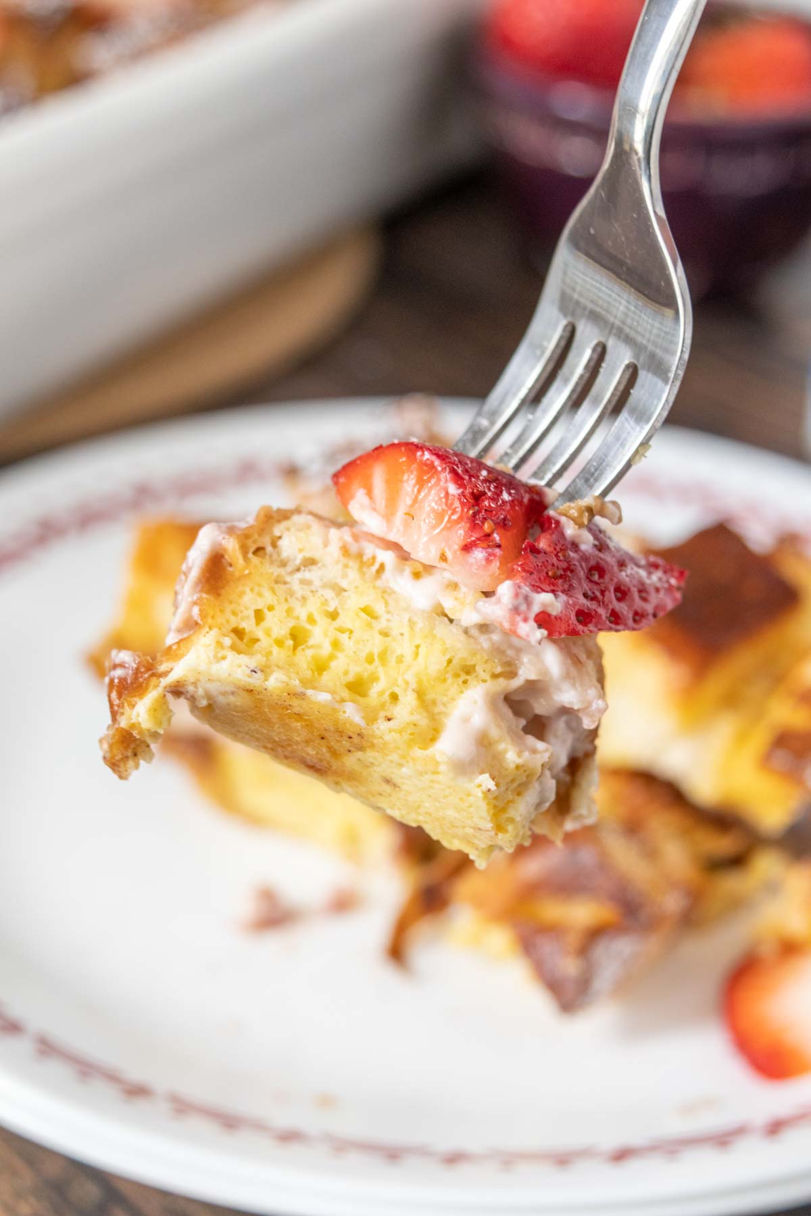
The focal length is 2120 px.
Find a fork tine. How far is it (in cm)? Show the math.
Location: (520, 381)
Edges: (467, 454), (562, 321)
Apparent span = √((562 − 467)² + (454 − 321)²) = 163 px
Real span ≈ 2.0 cm
Depth = focal length × real span / apparent span = 2120 × 2.0 / 163 = 26.0 cm
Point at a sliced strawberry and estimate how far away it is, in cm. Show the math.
Location: (441, 507)
Edges: (339, 471), (524, 539)
Apparent span = √((524 − 339)² + (539 − 471)²) = 197 px
Real span ≈ 2.2 cm
Depth = focal length × real span / apparent span = 2120 × 2.2 / 197 = 23.7 cm
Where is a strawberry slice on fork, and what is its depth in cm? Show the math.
Location: (506, 539)
Edges: (343, 466), (664, 612)
Apparent span = √((664 − 343)² + (612 − 466)²) = 353 px
Real span ≈ 3.9 cm
Depth = focal length × real span / apparent span = 2120 × 3.9 / 353 = 23.4 cm
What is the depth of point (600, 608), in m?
0.23
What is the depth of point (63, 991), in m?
0.30
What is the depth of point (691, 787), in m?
0.32
